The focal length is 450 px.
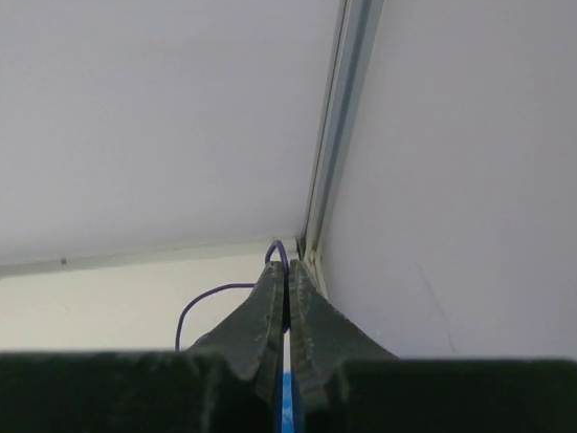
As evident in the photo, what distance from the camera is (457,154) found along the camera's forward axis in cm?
30.0

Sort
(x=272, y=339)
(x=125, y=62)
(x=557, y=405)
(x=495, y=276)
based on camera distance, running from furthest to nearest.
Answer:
(x=125, y=62) > (x=495, y=276) > (x=272, y=339) > (x=557, y=405)

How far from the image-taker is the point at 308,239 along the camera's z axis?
2.317 ft

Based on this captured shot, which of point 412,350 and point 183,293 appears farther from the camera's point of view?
point 183,293

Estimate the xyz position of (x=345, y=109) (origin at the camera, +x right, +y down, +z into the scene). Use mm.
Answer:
(63, -121, 506)

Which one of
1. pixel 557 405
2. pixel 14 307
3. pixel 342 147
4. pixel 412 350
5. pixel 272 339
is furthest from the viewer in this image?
pixel 14 307

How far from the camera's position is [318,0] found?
42.7 cm

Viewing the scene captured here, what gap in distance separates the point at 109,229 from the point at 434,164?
473mm

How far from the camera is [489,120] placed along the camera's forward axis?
26.2 centimetres

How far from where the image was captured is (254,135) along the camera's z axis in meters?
0.546

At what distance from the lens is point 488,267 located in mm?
275

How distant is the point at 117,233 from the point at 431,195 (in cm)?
46.8

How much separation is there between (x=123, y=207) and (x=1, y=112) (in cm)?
18.5

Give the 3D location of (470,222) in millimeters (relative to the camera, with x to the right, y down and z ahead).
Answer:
(117, 4, 290)

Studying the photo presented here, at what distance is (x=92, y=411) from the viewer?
0.030 meters

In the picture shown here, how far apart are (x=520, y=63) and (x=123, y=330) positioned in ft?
1.830

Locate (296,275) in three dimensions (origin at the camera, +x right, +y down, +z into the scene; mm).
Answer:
(2, 16, 124)

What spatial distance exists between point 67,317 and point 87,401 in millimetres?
658

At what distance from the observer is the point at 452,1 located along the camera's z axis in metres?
0.288

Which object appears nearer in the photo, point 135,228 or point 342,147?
point 342,147

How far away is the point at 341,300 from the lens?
627 mm

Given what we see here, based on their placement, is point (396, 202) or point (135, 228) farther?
point (135, 228)

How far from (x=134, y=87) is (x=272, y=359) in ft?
1.481
